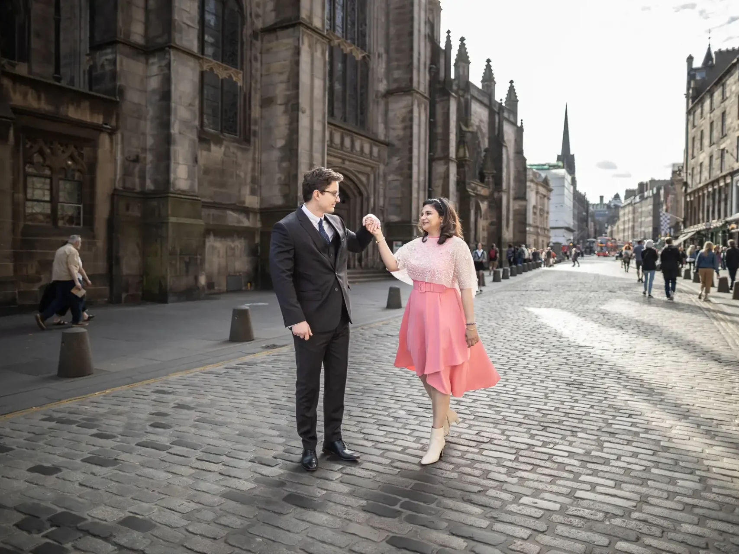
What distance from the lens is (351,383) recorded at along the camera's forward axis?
617 centimetres

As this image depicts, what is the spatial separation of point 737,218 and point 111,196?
4396 centimetres

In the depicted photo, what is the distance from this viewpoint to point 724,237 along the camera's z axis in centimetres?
4603

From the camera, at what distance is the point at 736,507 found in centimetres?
312

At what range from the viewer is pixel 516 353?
7.90 m

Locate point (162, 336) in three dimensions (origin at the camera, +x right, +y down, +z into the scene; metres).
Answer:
(-3.38, 0.97, 9.31)

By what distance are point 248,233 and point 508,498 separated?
1638 cm

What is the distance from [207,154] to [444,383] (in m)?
14.9

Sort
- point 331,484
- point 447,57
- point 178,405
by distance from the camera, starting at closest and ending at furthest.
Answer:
point 331,484, point 178,405, point 447,57

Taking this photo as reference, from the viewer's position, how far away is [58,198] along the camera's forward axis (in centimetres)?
1316

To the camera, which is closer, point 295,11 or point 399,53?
point 295,11

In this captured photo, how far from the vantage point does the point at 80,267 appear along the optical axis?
1034 cm

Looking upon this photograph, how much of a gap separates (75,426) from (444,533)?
11.0ft

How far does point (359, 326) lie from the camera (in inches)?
424

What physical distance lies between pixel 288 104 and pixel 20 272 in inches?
381

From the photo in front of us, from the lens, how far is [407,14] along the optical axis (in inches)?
1036

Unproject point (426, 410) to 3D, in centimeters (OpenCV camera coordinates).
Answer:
(51, 121, 511)

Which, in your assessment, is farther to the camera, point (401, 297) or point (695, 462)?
point (401, 297)

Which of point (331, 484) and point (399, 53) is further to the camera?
point (399, 53)

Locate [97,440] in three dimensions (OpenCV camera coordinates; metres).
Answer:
(-2.06, 1.24, 4.32)

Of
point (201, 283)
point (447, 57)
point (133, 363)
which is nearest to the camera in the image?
point (133, 363)

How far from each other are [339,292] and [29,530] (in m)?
2.13

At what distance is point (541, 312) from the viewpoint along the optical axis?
42.7ft
